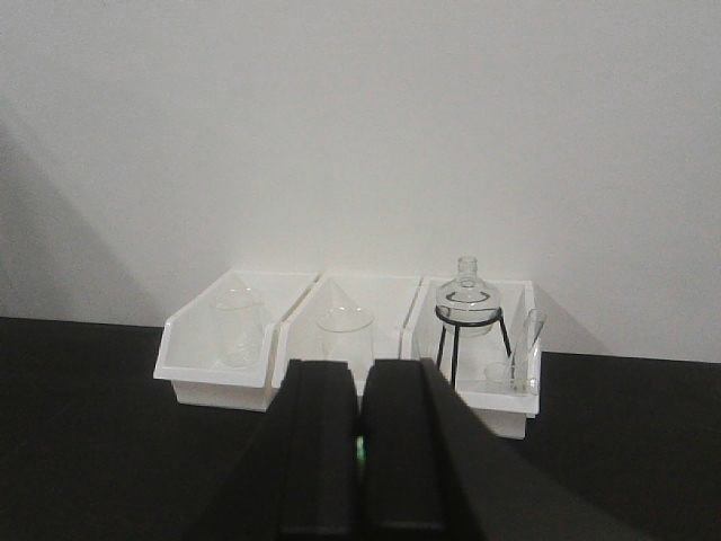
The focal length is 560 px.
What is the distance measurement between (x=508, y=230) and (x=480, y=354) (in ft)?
0.64

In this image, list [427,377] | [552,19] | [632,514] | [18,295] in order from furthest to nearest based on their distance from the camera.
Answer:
[18,295] → [552,19] → [632,514] → [427,377]

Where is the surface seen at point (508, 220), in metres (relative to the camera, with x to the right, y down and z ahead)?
(0.206, -0.045, 0.780)

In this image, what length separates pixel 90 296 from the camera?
3.294ft

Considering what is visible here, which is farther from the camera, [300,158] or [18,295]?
[18,295]

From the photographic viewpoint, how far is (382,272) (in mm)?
855

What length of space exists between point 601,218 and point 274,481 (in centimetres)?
75.1

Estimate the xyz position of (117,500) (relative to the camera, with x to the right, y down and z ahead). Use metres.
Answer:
(-0.257, 0.263, 0.594)

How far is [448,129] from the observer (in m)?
0.76

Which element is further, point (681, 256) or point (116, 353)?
point (116, 353)

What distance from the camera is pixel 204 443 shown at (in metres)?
0.68

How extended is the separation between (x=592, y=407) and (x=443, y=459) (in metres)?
0.69

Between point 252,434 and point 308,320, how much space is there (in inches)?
6.23

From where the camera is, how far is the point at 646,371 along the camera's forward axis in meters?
0.77

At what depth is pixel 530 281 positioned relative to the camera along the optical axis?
0.80m

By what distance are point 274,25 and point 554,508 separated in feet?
2.59

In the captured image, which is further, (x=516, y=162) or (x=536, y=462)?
(x=516, y=162)

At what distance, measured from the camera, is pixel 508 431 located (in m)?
0.65

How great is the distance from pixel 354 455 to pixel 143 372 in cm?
83.3

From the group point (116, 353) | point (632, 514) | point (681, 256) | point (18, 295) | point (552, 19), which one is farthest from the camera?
point (18, 295)

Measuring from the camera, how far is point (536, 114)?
72.4 centimetres

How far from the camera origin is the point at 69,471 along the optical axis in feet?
2.11

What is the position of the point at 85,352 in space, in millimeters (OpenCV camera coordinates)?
(-449, 162, 913)
